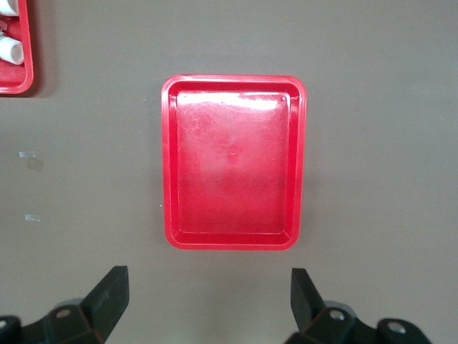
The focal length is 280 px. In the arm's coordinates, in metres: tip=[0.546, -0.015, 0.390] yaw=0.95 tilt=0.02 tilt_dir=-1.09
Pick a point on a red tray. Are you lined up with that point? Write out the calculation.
Red tray: pixel (234, 128)
Where the gripper would land: (225, 177)
Gap right in the picture ≈ 0.019 m
Gap up in the picture ≈ 0.095 m
Picture right, in the arm's axes = (cos(yaw), sin(yaw)) = (cos(0.95), sin(0.95)) = (0.582, 0.813)
Picture up, in the arm's axes = (-sin(yaw), cos(yaw)) = (-0.813, 0.582)
Move = gap right * picture right + gap up * picture up = 0.019 * (0.582, 0.813) + 0.095 * (-0.813, 0.582) = (-0.066, 0.071) m
New position = tip + move = (0.546, -0.015) + (-0.066, 0.071) = (0.480, 0.056) m
Distance to move = sqrt((-0.066)^2 + 0.071^2) = 0.097 m
Lined up (within 0.02 m)? 0.097 >= 0.02, so no
